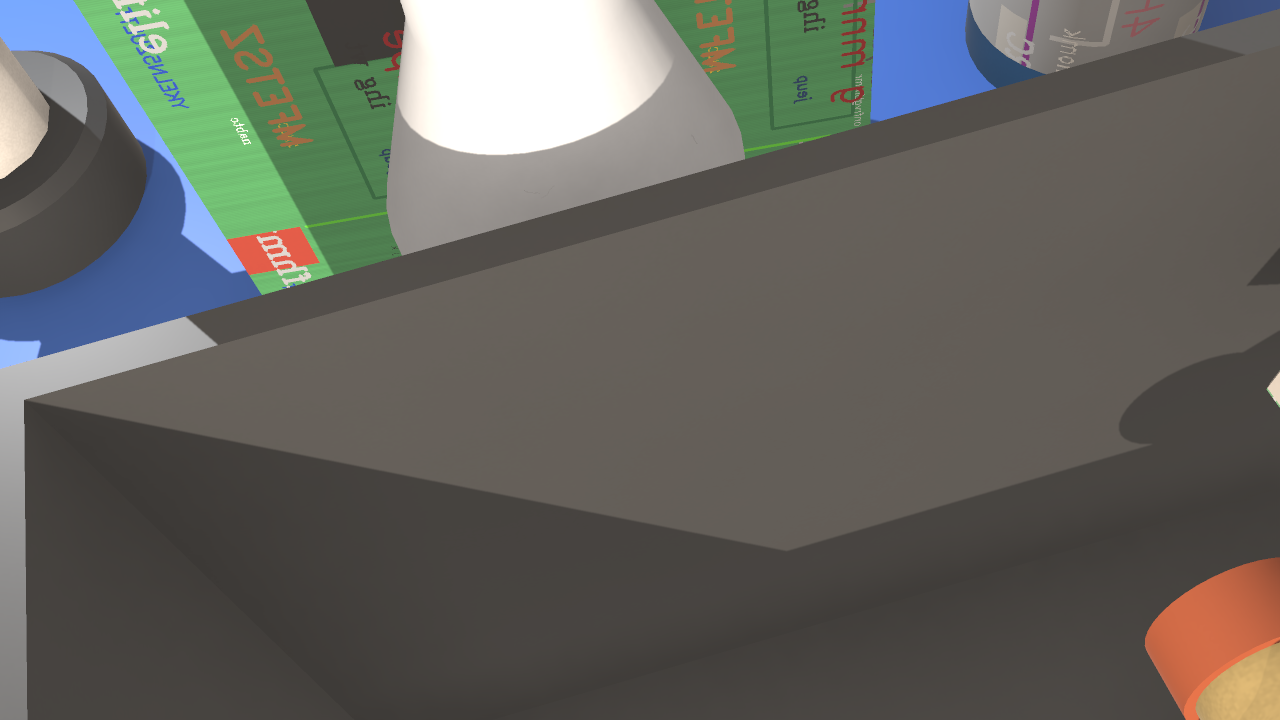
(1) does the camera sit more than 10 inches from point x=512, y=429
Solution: No
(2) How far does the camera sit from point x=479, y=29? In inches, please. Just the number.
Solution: 6.9
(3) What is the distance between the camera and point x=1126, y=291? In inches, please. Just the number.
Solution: 8.8
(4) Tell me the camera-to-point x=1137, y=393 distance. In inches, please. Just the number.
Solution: 10.1
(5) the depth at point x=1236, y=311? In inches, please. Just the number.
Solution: 9.4
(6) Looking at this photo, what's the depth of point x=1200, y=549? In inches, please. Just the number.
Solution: 12.4
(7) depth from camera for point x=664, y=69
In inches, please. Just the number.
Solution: 7.7
